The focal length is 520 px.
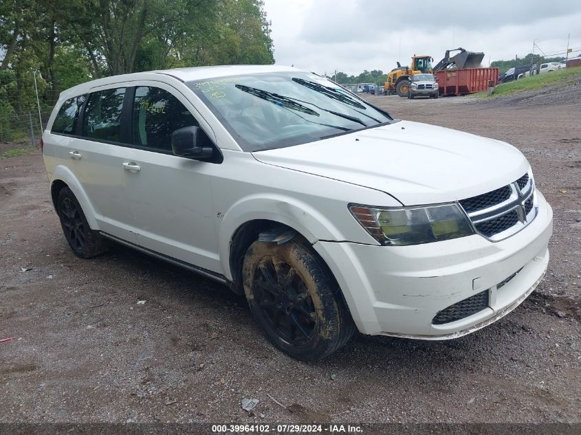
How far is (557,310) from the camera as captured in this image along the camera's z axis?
3645 millimetres

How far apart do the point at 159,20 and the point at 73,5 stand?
570 cm

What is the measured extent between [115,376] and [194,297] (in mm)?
1186

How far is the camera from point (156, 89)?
161 inches

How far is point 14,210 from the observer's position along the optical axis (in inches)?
324

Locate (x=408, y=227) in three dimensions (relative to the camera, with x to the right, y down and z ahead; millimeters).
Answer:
(594, 52, 2641)

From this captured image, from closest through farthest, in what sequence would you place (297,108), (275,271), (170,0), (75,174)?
(275,271), (297,108), (75,174), (170,0)

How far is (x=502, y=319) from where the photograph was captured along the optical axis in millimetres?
3586

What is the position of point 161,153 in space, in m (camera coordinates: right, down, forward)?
(-0.97, -0.48, 3.93)

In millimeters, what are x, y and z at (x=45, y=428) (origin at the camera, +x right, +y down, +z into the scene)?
(-1324, 1142, 2826)

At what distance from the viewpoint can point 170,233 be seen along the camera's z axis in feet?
13.1

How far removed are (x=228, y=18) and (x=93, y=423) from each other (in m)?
65.7

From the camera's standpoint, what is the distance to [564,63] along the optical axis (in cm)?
4409

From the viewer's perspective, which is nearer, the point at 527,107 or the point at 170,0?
the point at 527,107

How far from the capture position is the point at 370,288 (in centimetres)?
272

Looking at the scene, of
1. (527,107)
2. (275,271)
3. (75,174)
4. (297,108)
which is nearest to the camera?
(275,271)

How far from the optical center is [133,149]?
422 cm

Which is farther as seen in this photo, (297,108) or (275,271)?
(297,108)

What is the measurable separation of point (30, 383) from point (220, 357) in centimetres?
119

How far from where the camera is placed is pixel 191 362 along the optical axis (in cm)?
337

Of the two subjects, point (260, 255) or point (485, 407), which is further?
point (260, 255)

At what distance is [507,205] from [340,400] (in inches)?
56.8

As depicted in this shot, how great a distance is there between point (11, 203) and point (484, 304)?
27.3 feet
